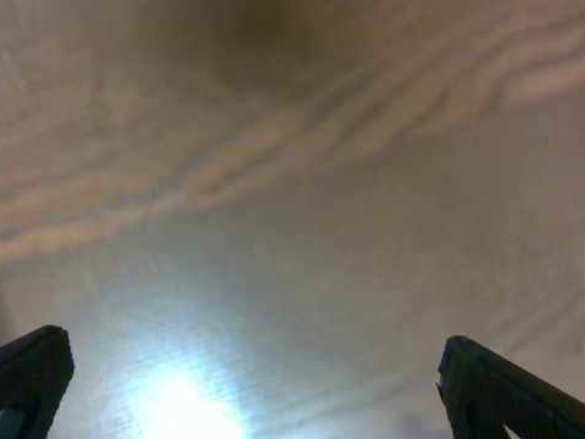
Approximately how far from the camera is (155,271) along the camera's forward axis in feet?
0.841

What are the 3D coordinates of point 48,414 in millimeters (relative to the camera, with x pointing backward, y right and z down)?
(-84, -55, 44)

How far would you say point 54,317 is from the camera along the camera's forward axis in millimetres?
249

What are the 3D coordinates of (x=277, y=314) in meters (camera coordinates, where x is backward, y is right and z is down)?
(-0.268, -0.011, 0.064)

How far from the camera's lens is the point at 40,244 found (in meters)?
0.246

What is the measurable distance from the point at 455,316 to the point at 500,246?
0.057m

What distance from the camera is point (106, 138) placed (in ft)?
0.816

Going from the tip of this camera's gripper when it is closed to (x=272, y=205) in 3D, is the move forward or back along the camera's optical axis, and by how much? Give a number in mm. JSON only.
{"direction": "forward", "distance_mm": 170}

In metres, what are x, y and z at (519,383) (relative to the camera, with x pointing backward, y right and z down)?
(-0.075, 0.040, 0.029)

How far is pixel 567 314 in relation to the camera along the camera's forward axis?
0.293 meters

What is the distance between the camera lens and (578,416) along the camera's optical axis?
0.065 meters

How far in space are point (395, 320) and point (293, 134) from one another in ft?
0.471

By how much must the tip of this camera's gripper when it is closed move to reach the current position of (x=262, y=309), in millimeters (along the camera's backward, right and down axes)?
(-172, -11, 26)

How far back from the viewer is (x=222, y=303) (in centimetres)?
26.3

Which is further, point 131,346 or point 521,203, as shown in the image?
point 521,203

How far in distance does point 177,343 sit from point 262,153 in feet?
0.459

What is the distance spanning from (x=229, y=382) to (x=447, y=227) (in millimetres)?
182

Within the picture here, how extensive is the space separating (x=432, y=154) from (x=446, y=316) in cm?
11.1

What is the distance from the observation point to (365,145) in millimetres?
271

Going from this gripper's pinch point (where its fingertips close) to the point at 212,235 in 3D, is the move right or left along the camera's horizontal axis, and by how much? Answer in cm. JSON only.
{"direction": "left", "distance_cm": 4.4}

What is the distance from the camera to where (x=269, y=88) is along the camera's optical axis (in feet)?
0.858

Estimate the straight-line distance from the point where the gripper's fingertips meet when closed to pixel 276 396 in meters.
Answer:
0.195

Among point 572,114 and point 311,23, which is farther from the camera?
point 572,114

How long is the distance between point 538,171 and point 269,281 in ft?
0.651
